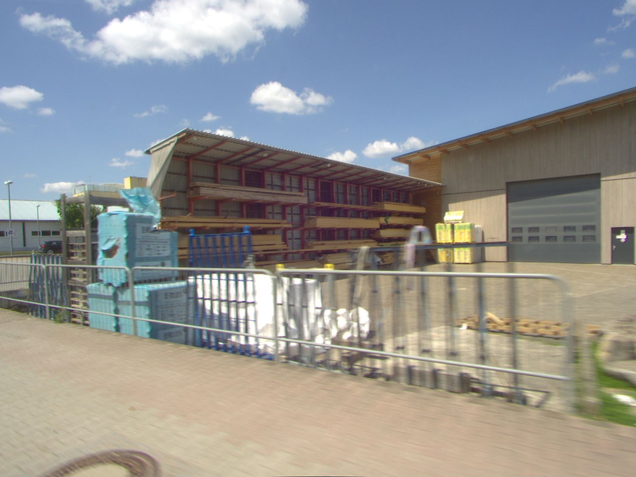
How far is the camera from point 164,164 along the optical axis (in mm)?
13907

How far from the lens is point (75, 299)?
8.58 metres

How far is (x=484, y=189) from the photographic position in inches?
1131

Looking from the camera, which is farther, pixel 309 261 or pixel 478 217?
pixel 478 217

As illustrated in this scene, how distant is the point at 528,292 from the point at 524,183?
16138 millimetres

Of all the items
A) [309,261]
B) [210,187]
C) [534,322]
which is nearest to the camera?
[534,322]

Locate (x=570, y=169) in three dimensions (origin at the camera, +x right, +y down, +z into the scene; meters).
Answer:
(16.27, -4.28, 25.26)

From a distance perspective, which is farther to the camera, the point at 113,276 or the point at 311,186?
the point at 311,186

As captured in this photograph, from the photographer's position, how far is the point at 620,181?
2360 centimetres

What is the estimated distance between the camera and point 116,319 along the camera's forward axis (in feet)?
23.4

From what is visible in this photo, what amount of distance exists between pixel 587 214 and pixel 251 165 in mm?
21367

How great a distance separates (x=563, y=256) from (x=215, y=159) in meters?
22.9

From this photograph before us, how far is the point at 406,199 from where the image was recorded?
1245 inches

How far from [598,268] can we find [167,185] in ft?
78.5

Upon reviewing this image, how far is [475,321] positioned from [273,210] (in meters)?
13.6

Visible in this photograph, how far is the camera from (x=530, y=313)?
10.1 m

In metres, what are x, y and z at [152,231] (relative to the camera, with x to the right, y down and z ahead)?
(-3.07, -0.11, 7.21)

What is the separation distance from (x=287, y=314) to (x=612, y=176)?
2552 cm

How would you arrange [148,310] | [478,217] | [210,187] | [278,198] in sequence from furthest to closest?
1. [478,217]
2. [278,198]
3. [210,187]
4. [148,310]

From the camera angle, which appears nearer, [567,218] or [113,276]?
[113,276]

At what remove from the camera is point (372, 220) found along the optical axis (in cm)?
2529

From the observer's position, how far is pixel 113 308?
279 inches

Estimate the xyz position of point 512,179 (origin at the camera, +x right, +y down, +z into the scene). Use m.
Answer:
(13.68, -3.96, 27.48)
